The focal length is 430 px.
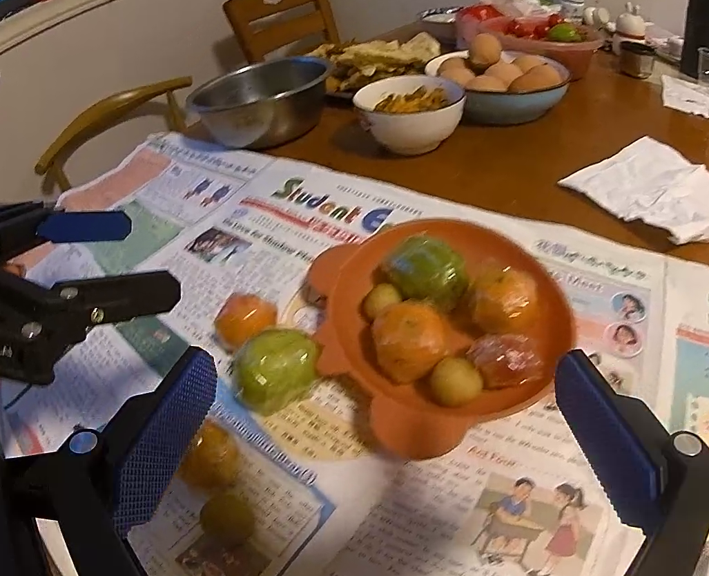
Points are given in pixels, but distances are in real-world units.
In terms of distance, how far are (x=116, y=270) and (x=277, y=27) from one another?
1042mm

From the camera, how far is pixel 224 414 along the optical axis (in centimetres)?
23.5

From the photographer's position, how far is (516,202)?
13.28 inches

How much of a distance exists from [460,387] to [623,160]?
1.067 feet

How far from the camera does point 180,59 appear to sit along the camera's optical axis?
3.522ft

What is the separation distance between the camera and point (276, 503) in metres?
0.194

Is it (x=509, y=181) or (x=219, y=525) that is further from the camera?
(x=509, y=181)

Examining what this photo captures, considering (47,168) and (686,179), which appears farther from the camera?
(47,168)

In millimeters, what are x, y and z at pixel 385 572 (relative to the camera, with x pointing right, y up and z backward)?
(11, -131, -163)

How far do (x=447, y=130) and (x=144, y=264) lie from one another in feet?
1.019

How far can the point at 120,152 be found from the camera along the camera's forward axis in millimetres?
1015

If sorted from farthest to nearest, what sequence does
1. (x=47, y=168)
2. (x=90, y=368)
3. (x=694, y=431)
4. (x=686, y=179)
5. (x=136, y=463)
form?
(x=47, y=168) → (x=686, y=179) → (x=90, y=368) → (x=694, y=431) → (x=136, y=463)

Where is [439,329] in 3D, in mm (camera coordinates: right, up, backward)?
(45, -22, -221)

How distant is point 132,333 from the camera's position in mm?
290

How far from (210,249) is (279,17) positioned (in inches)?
45.44

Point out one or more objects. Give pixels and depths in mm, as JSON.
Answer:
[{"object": "orange plastic bowl", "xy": [352, 334], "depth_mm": 251}, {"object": "small green fruit", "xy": [228, 517], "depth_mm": 177}]

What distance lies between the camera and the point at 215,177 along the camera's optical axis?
43.6 cm

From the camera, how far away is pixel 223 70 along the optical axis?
1.218 metres
